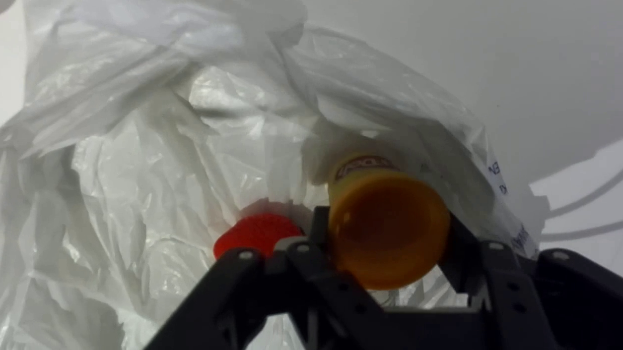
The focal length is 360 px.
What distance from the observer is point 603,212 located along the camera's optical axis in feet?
0.730

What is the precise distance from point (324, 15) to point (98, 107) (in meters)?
0.107

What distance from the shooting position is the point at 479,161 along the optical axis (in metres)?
0.174

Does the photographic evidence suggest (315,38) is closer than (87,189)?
Yes

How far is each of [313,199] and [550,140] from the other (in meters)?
0.137

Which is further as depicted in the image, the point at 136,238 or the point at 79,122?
the point at 136,238

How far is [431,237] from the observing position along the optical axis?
14.4 centimetres

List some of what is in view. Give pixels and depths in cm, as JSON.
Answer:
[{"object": "red ball", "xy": [258, 232], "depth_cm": 18.7}, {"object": "amber-lidded tub", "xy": [386, 234], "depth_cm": 14.8}]

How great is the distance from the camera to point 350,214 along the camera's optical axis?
0.146 meters

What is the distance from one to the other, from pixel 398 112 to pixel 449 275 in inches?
3.01

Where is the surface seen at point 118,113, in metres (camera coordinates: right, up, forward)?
(-0.082, 0.026, 0.156)

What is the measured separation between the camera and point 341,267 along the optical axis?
0.146 m

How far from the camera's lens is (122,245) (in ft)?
0.679

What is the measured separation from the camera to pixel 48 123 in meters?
0.146

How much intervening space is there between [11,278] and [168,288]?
0.076m

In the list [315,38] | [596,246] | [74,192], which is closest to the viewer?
[315,38]

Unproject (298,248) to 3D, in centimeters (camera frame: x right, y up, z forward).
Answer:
(-0.5, -2.5, 12.5)

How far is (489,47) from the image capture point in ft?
0.600
